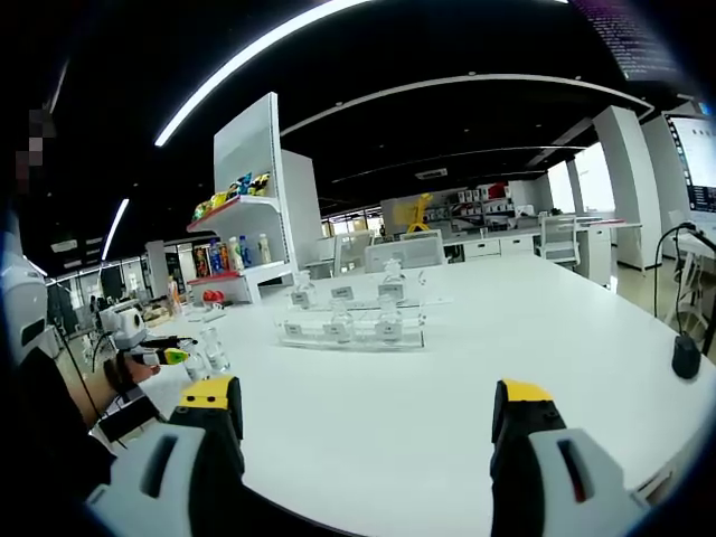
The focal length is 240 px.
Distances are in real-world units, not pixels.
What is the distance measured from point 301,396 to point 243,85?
2.893m

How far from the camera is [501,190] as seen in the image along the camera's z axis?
17.834 feet

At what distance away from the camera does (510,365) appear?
282mm

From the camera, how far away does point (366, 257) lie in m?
1.420

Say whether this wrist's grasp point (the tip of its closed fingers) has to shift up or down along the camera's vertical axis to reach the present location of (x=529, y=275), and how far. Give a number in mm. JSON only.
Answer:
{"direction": "up", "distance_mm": 34}

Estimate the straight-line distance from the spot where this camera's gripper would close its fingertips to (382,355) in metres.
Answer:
0.300

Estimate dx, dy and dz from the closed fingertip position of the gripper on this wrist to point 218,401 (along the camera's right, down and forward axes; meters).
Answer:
(-0.075, 0.001, -0.053)

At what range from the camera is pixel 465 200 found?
5.859 m

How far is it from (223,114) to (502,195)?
644.3 cm

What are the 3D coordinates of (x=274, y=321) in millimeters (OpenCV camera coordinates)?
(-307, 172, 724)

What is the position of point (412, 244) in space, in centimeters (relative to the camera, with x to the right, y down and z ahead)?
(25.4, -14.4, 132.8)

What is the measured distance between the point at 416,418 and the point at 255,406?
0.235m

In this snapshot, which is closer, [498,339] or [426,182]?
[498,339]

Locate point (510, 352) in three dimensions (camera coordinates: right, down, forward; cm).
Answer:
(23.0, 13.4, 31.3)

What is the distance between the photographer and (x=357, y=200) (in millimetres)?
6019

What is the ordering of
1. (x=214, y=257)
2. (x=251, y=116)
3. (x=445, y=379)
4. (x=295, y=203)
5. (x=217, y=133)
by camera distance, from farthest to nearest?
(x=295, y=203)
(x=217, y=133)
(x=251, y=116)
(x=214, y=257)
(x=445, y=379)

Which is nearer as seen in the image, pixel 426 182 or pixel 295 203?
pixel 295 203

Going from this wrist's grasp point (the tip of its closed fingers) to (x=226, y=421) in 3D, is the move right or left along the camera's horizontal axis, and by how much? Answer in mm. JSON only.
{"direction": "left", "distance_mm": 67}

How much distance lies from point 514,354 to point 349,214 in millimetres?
5749

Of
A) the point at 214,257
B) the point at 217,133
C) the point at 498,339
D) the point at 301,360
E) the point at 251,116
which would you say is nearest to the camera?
the point at 498,339

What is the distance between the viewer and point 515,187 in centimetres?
533.3

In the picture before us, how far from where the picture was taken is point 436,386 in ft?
0.944

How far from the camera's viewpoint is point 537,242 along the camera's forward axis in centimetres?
222.4

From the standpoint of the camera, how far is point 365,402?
0.928ft

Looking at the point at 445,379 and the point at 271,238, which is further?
the point at 271,238

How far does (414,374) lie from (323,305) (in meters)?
0.274

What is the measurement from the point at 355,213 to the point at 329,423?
5.800 meters
